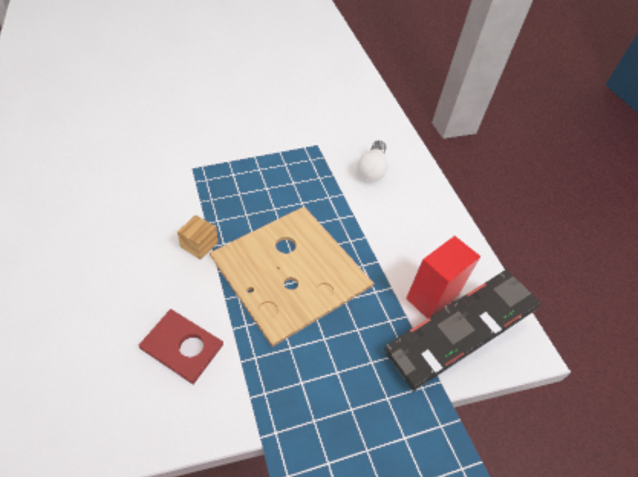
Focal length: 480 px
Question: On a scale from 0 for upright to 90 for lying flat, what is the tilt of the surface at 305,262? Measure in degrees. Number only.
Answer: 90

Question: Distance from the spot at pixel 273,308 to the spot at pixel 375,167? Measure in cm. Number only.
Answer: 29

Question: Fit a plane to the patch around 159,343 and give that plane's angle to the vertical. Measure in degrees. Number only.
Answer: 90

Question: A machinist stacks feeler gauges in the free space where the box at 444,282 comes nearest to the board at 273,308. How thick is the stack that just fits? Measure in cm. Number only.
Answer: 5

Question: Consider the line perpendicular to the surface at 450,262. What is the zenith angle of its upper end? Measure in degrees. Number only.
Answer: 0

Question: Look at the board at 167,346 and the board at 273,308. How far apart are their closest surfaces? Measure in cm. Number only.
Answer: 5

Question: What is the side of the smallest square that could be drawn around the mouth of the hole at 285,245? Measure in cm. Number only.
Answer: 3

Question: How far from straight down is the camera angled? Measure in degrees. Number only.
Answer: 38

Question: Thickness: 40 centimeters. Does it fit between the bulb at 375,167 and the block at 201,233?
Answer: no

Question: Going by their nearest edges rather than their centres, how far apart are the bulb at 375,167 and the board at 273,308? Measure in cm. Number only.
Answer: 12

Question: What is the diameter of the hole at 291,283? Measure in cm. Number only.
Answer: 2

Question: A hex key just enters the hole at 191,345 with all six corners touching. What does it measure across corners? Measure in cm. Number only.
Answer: 3

